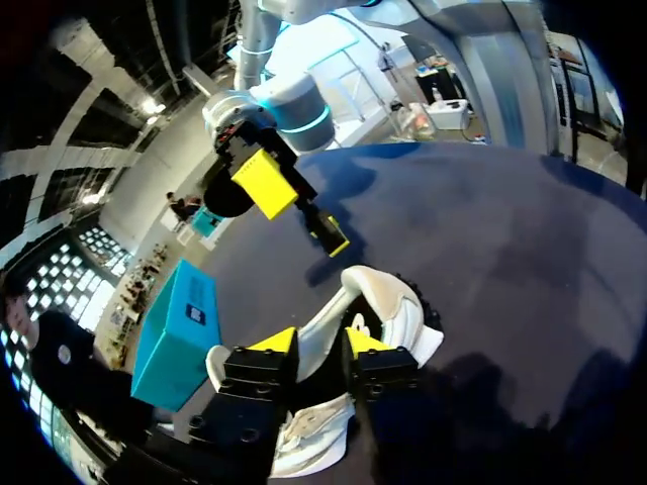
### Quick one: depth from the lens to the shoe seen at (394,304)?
14.4 centimeters.

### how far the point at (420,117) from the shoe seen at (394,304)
228.8 centimeters.

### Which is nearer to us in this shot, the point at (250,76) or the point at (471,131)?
The point at (250,76).

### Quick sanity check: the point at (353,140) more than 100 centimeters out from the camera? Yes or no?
Yes.

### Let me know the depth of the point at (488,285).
17.6 centimeters.

